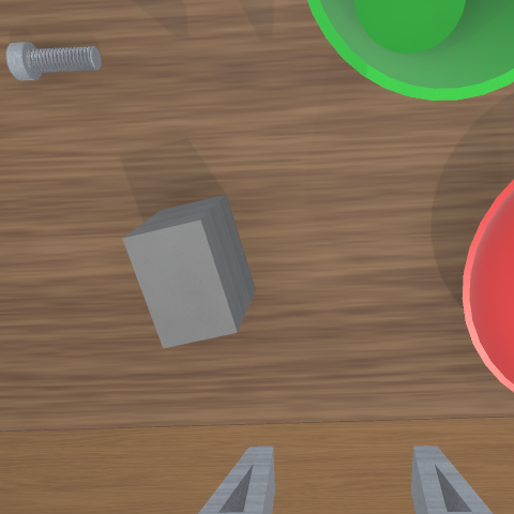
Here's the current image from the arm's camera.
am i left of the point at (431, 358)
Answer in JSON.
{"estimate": true}
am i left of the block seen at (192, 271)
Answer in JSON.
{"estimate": false}
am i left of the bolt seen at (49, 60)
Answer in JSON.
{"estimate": false}
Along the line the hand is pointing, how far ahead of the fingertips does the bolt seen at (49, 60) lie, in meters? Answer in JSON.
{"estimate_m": 0.161}
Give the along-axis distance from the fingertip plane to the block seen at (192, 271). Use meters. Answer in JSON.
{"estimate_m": 0.122}
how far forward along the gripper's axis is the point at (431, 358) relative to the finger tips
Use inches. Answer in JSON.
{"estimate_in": 6.6}
